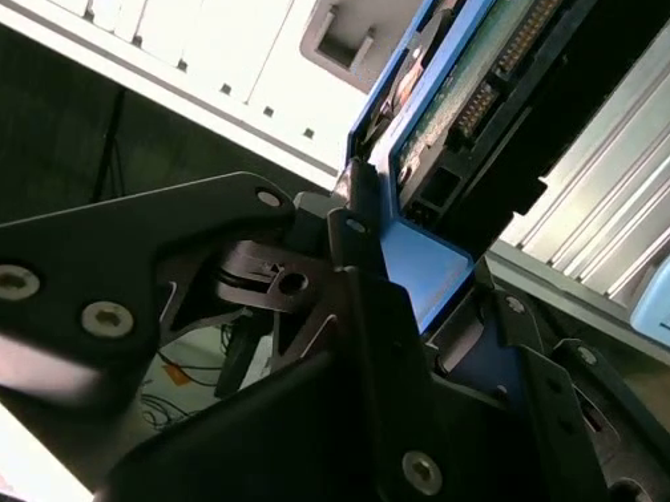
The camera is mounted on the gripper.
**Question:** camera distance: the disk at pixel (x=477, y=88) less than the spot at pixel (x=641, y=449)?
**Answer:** No

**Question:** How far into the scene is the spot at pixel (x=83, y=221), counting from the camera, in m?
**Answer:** 0.086m

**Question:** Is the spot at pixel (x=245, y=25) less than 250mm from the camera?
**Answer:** No

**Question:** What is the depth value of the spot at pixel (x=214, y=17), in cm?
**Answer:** 43.2cm

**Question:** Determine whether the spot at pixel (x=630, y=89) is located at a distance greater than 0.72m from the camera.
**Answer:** No

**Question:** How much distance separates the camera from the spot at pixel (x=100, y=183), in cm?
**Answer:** 118.8cm

